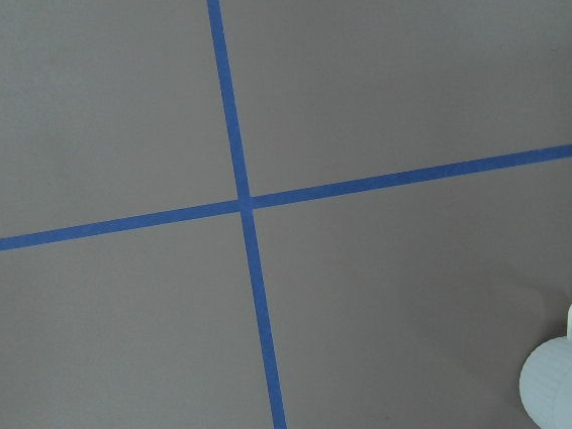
Input: What's the camera depth reading for the spot at (247, 103)?
A: 54 cm B: 26 cm C: 38 cm D: 18 cm
Output: C
Input: Say the depth of the spot at (203, 138).
A: 24 cm B: 15 cm C: 59 cm D: 38 cm
Output: D
Input: How much further from the camera does the spot at (295, 13) appear to be than the spot at (569, 368)?
A: 7 cm B: 11 cm
Output: A
Input: The spot at (322, 200): less than 80 cm from camera?
A: Yes B: No
Output: A
